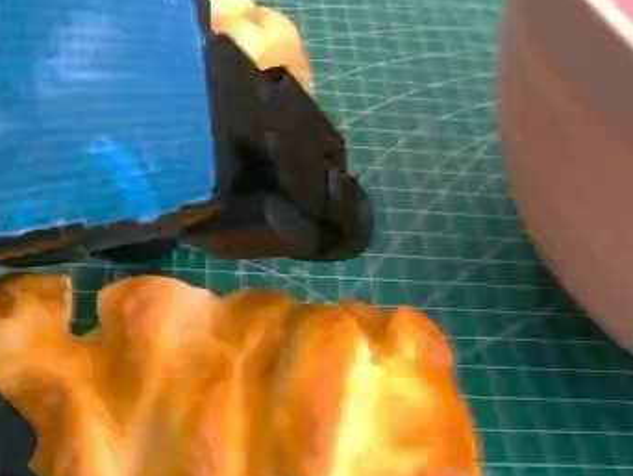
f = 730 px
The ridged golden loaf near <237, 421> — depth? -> 12.3cm.
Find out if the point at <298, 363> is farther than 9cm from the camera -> Yes.
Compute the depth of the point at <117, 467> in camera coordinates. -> 11.8cm.
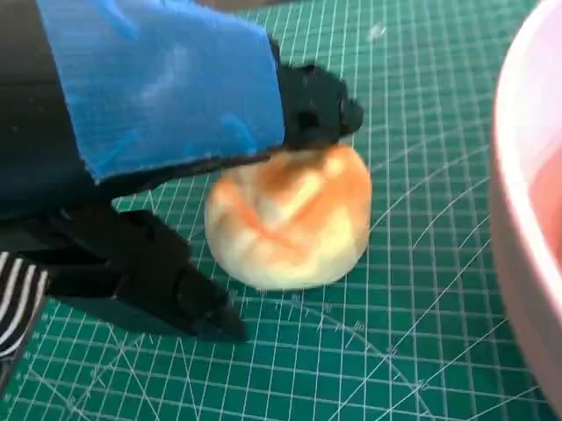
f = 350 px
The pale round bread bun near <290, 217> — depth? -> 13.7cm.
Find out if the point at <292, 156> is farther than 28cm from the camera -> No.
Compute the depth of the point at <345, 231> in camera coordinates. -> 13.7cm.
